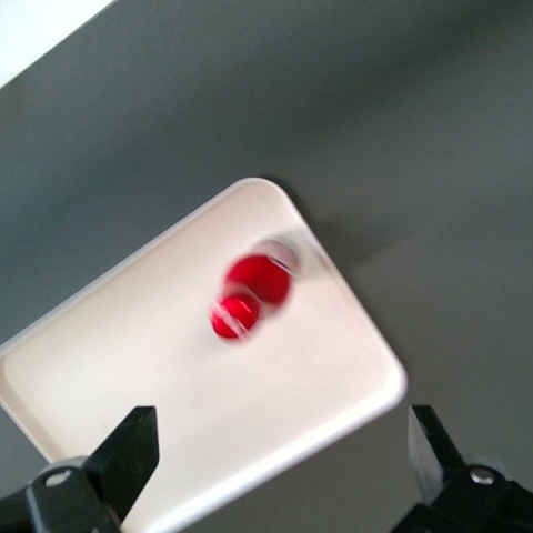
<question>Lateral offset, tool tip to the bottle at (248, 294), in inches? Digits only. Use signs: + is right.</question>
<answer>-1.3</answer>
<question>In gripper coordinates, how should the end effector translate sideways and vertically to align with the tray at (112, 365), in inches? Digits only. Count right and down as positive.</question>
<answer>-7.6, 3.4</answer>
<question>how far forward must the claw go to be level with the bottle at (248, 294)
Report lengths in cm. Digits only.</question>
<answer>16.0</answer>
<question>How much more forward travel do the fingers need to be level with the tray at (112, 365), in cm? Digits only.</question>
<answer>28.0</answer>
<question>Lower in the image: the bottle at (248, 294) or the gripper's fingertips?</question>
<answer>the gripper's fingertips</answer>
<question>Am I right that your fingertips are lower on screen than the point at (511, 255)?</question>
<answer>yes</answer>
